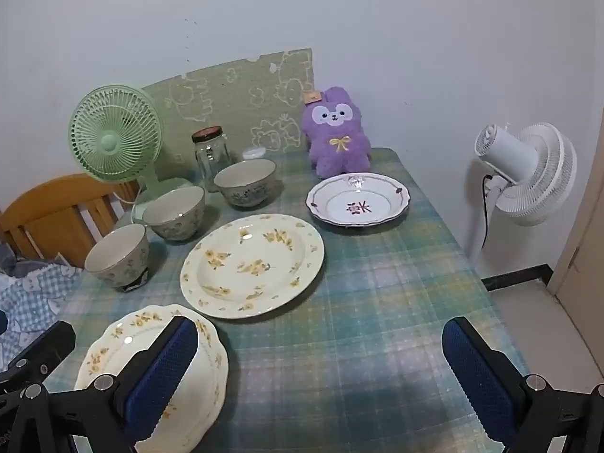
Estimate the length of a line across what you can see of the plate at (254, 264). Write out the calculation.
Actual size ≈ 20.1 cm
Edge pixels: (185, 297), (319, 233)
Apparent size = √((319 − 185)² + (297 − 233)²) = 148 px
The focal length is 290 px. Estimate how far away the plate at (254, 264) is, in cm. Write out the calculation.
Depth = focal length × actual size ÷ apparent size = 290 × 20.1 ÷ 148 = 39.4 cm
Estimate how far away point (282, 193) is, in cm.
59.1
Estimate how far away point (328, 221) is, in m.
0.437
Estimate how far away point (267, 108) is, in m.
0.666
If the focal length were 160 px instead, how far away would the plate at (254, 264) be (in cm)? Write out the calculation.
Depth = focal length × actual size ÷ apparent size = 160 × 20.1 ÷ 148 = 21.7 cm
